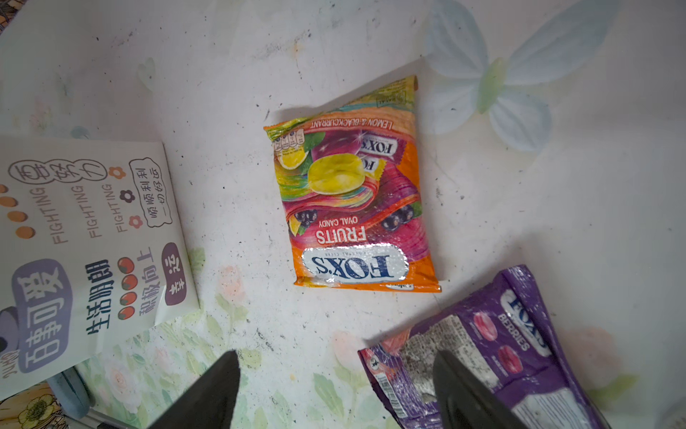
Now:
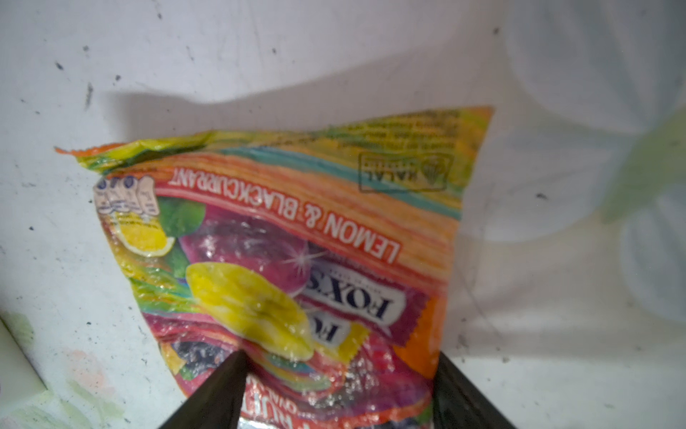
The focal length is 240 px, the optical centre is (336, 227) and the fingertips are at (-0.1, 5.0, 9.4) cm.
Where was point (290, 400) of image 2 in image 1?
[354, 215]
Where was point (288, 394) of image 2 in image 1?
[353, 212]
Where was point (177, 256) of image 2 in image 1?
[307, 161]
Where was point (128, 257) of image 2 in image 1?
[281, 172]
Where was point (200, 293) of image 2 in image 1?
[312, 178]
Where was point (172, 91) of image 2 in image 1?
[303, 104]
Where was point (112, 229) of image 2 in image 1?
[278, 158]
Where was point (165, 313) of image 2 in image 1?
[292, 199]
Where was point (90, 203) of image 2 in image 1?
[257, 165]
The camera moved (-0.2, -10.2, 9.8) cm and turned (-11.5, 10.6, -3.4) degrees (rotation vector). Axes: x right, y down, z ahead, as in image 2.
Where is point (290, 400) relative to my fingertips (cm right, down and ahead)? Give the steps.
In image 1: (354, 215)
Lens distortion: small
Without the rotation = (354, 215) rotated by (11.5, -10.6, 3.4) degrees = (311, 165)
Parallax in y = 165 − 400 = -235 px
Pixels from centre = 165 − 227 = -62 px
Depth = (focal length × move down − pixels from centre × move ahead) ÷ parallax = (240 × (-10.2) − (-62) × 9.8) ÷ (-235) = (-2448 − (-607.6)) ÷ (-235) = -1840.4 ÷ (-235) = 7.8 cm
Right of the camera ≈ -1.5 cm
Down from the camera ≈ 5.3 cm
Offset = (right, down, depth) − fingertips = (-1.5, 5.3, 7.8) − (-0.1, 5.0, 9.4) = (-1.4, 0.3, -1.6) cm
If I closed now, would that point be between the fingertips? yes
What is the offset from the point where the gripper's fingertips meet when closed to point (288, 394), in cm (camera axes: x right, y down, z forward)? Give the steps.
In image 1: (353, 212)
Lens distortion: small
Without the rotation = (353, 212) rotated by (11.5, -10.6, 3.4) degrees = (311, 162)
Parallax in y = 162 − 394 = -232 px
Pixels from centre = 162 − 227 = -65 px
Depth = (focal length × move down − pixels from centre × move ahead) ÷ parallax = (240 × (-10.2) − (-65) × 9.8) ÷ (-232) = (-2448 − (-637)) ÷ (-232) = -1811 ÷ (-232) = 7.8 cm
Right of the camera ≈ -1.5 cm
Down from the camera ≈ 5.1 cm
Offset = (right, down, depth) − fingertips = (-1.5, 5.1, 7.8) − (-0.1, 5.0, 9.4) = (-1.4, 0.1, -1.6) cm
If I closed now, would that point be between the fingertips? yes
